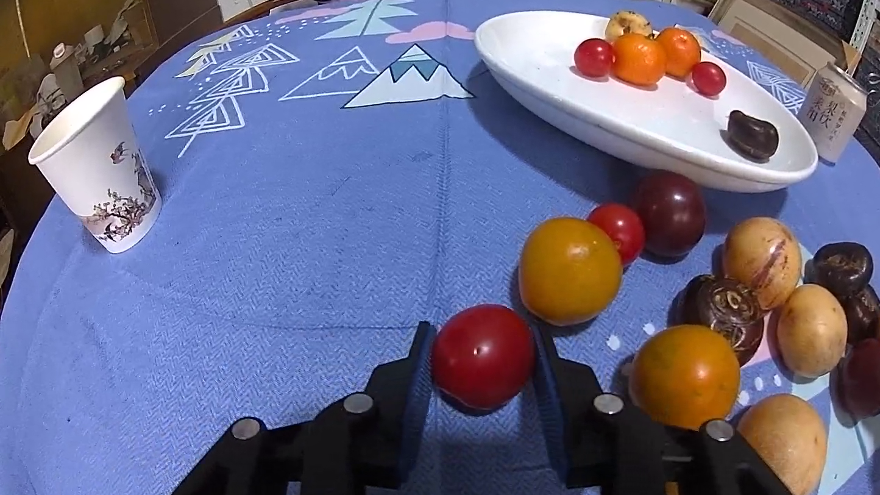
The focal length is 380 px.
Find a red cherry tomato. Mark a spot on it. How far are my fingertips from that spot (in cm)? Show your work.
Where the fingertips would meet: pixel (480, 339), depth ≈ 13.1 cm
Red cherry tomato: pixel (482, 361), depth ≈ 9.9 cm
Forward = object depth - fingertip depth = 9.9 - 13.1 = -3.2 cm
Right of the fingertips ≈ 0.1 cm
Down from the fingertips ≈ -0.2 cm
Distance = √(forward² + right² + down²) = √((-3.2)² + 0.1² + (-0.2)²) = 3.2 cm
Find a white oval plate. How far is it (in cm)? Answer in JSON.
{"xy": [671, 127], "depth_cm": 21.7}
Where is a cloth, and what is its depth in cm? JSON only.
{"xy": [353, 185], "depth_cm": 18.1}
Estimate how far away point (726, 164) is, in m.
0.134
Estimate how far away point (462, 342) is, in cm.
10.2
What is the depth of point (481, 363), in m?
0.099
